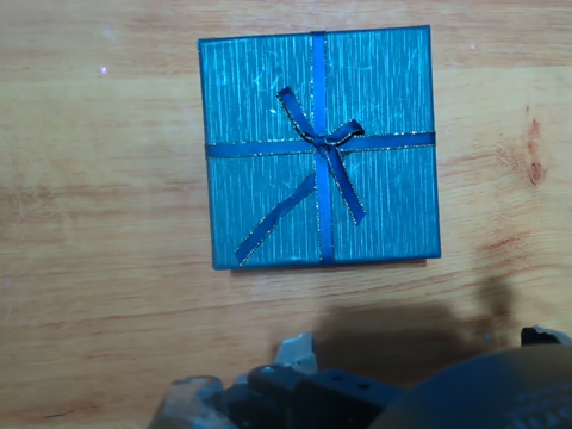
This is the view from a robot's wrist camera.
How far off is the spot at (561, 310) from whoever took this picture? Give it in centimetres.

41.7 cm

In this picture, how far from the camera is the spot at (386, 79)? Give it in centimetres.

34.7 cm

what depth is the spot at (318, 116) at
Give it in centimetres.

34.9 cm

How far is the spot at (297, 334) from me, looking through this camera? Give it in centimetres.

43.2 cm

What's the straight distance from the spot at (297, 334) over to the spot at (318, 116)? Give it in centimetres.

18.0 cm

